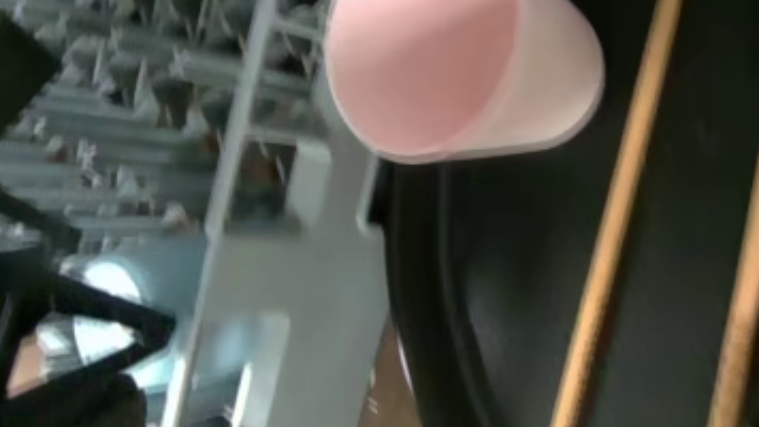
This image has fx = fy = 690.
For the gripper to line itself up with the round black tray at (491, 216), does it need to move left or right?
right
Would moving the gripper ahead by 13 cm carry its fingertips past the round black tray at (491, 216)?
nope
